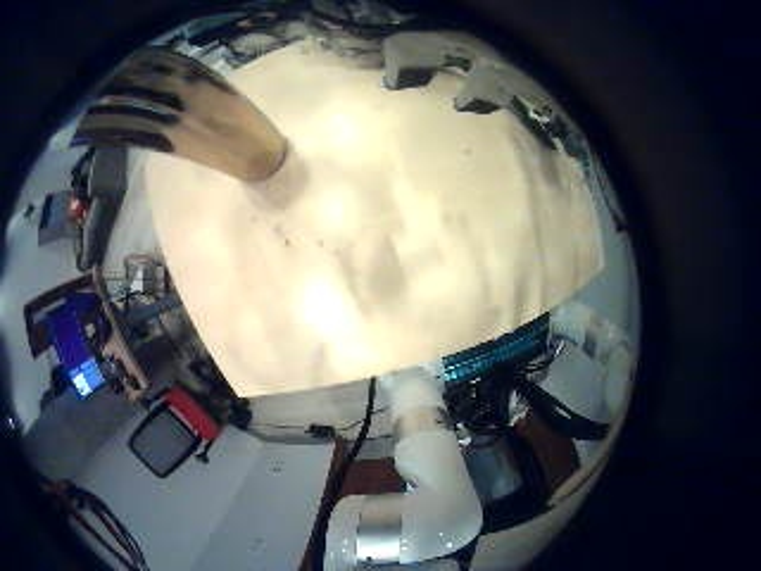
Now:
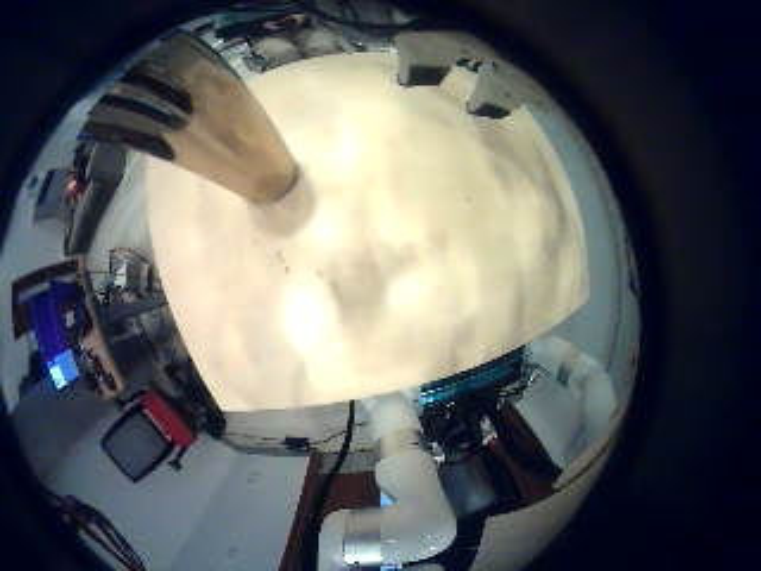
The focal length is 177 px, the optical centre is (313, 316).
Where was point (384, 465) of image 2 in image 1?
[403, 446]
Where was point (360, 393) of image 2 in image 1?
[378, 369]
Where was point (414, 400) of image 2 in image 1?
[436, 376]
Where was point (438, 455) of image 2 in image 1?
[464, 437]
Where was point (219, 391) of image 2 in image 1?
[234, 376]
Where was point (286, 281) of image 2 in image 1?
[289, 257]
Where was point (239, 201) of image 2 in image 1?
[235, 182]
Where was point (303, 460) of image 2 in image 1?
[328, 448]
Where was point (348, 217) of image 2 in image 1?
[345, 183]
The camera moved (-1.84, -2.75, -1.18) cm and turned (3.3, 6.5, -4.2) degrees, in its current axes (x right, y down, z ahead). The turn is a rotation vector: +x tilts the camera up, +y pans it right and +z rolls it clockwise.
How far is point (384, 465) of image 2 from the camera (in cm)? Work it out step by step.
Same point in image 1: (403, 446)
Lens distortion: too large to triangulate
Estimated depth ≈ 20.5 cm
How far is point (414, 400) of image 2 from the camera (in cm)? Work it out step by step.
Same point in image 1: (436, 376)
Lens distortion: too large to triangulate
Estimated depth ≈ 34.6 cm
